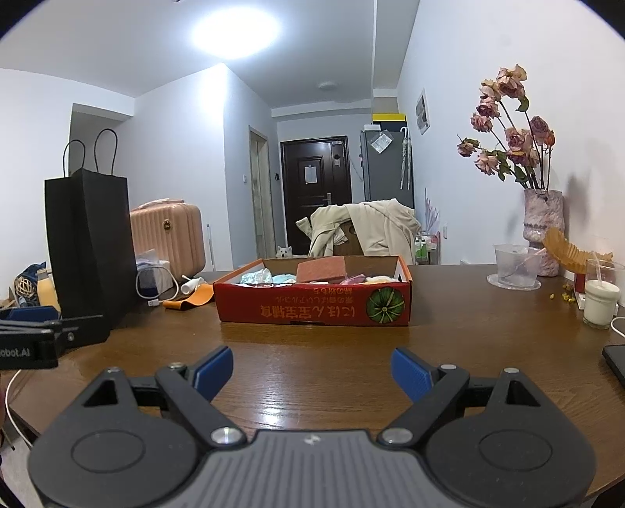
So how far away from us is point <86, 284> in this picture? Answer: 0.44m
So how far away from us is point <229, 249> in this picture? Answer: 3.04m
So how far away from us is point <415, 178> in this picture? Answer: 2.82m
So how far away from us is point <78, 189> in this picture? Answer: 0.39m
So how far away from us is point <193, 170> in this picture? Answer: 2.83m
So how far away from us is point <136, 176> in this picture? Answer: 2.93m
